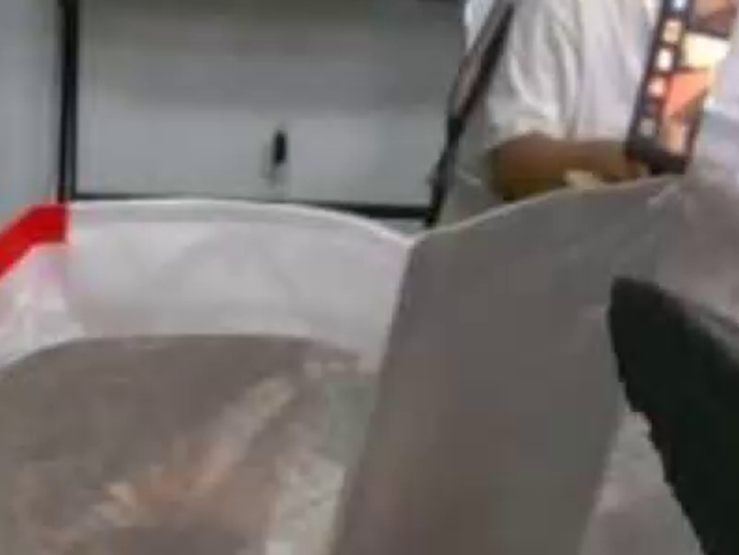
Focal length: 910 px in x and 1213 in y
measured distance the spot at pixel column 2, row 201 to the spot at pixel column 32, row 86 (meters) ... 0.30
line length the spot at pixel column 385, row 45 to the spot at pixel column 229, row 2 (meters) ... 0.55
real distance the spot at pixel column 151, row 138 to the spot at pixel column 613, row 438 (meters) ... 2.72
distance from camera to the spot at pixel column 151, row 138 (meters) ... 2.86
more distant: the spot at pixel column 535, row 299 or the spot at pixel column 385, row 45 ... spot at pixel column 385, row 45
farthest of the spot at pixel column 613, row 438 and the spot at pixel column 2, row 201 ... spot at pixel column 2, row 201
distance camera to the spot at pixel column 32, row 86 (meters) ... 2.75
